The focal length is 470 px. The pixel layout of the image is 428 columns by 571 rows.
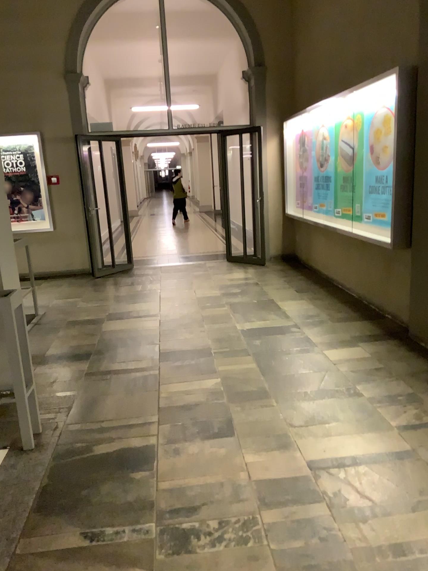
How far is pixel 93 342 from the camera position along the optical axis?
14.3 ft

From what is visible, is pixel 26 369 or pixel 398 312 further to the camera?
pixel 398 312

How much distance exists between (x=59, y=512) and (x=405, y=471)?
5.33 feet

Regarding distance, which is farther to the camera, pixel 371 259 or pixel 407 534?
pixel 371 259

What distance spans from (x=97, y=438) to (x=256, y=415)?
3.12 feet

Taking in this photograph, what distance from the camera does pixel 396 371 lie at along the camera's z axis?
3402 mm

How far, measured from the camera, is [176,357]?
389 cm

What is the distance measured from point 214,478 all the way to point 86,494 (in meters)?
0.61

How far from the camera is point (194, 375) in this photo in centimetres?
354

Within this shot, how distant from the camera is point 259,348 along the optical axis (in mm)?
3987

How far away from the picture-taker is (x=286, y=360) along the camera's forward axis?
12.2 feet

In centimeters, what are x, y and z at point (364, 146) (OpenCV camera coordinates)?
(153, -141, 479)

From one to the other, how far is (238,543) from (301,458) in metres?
0.66

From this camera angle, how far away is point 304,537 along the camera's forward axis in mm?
1929

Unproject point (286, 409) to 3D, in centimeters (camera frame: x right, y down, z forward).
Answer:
(45, 77, 296)

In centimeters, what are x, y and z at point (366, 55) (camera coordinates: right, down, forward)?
(148, -223, 456)

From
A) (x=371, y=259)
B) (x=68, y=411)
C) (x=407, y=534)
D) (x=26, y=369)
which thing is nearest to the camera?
(x=407, y=534)

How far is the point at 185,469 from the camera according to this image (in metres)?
2.42

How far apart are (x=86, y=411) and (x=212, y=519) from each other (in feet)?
4.30

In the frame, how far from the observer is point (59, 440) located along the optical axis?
8.99 ft

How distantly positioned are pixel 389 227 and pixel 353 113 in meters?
1.50

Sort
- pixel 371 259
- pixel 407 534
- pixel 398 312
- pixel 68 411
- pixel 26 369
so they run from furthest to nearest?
1. pixel 371 259
2. pixel 398 312
3. pixel 68 411
4. pixel 26 369
5. pixel 407 534
